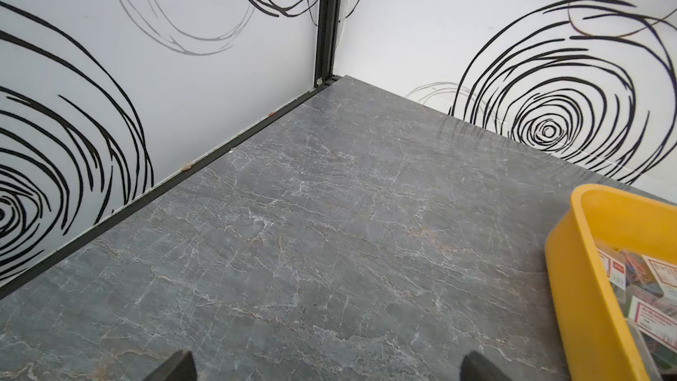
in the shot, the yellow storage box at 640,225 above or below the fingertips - Above
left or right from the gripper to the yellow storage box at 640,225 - Right
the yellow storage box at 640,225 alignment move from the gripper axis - Right 32 centimetres, down 6 centimetres
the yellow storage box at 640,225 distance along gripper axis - 18 centimetres
